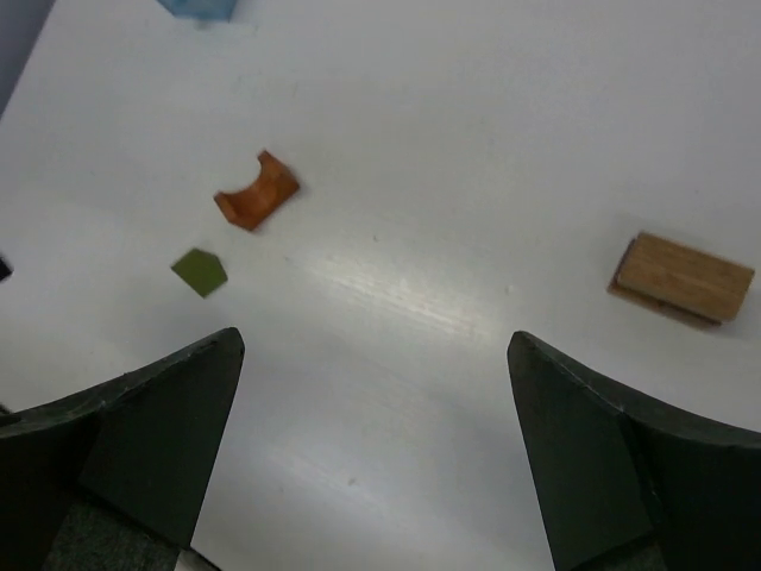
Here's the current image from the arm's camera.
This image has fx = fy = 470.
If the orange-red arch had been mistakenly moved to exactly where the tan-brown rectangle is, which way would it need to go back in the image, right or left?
Left
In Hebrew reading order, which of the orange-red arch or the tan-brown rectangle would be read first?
The tan-brown rectangle
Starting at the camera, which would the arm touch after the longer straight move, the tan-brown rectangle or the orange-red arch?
The orange-red arch
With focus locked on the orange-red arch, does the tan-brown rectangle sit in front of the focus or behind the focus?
In front of the focus
